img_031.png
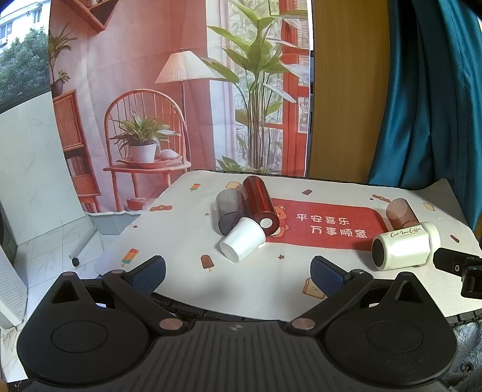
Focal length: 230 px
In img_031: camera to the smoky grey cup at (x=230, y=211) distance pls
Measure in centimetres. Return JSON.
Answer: {"estimate_cm": 45.0}
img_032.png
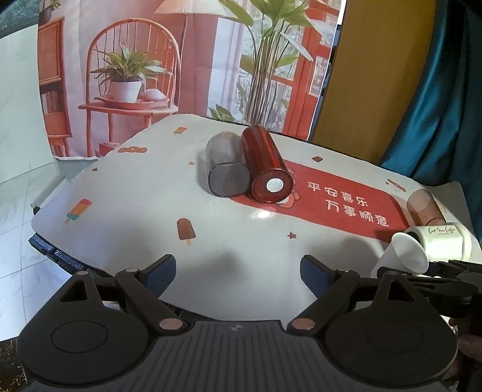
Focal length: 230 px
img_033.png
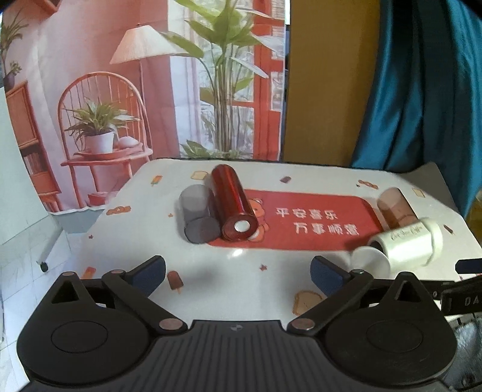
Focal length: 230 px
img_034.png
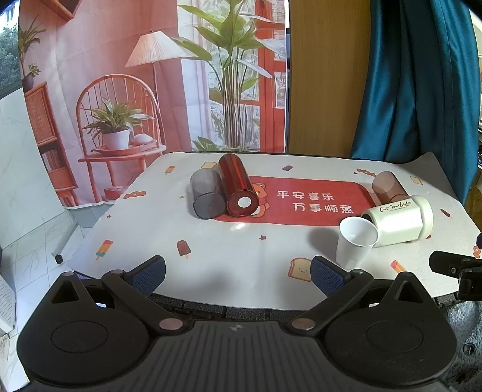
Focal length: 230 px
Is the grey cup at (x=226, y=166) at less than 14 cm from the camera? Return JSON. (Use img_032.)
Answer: {"estimate": false}
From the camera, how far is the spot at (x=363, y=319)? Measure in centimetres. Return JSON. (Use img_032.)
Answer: {"estimate_cm": 5.6}
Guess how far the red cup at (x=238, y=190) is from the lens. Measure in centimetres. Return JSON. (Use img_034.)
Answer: {"estimate_cm": 41.8}
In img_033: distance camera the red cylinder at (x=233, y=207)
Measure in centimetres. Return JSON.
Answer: {"estimate_cm": 38.3}
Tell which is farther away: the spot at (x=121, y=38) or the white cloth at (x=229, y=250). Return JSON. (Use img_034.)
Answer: {"estimate": "spot at (x=121, y=38)"}
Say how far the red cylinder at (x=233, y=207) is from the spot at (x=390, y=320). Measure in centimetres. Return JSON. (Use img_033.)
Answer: {"estimate_cm": 33.7}
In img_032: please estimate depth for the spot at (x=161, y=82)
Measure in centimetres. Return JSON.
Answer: {"estimate_cm": 67.7}
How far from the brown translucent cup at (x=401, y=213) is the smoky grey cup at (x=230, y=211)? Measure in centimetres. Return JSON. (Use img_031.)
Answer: {"estimate_cm": 39.8}
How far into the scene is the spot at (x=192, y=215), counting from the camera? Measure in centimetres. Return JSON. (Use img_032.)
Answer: {"estimate_cm": 29.6}
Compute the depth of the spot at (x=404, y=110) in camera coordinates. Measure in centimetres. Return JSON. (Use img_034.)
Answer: {"estimate_cm": 47.3}
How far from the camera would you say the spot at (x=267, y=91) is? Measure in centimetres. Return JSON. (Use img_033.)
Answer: {"estimate_cm": 70.6}
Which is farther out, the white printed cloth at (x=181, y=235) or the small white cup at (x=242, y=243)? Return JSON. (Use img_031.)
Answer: {"estimate": "white printed cloth"}
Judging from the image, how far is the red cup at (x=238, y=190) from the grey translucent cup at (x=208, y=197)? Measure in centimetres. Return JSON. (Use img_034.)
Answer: {"estimate_cm": 5.7}
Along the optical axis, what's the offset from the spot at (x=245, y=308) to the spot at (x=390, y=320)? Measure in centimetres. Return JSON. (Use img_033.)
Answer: {"estimate_cm": -23.8}
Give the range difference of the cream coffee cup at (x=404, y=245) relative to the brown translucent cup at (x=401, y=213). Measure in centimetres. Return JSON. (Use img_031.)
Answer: {"estimate_cm": -11.0}
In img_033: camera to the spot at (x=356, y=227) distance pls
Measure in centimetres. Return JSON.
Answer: {"estimate_cm": 41.5}
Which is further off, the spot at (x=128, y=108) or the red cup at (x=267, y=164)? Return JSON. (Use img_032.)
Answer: {"estimate": "spot at (x=128, y=108)"}
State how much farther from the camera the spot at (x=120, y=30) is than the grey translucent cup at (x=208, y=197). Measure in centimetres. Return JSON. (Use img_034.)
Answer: {"estimate_cm": 14.3}
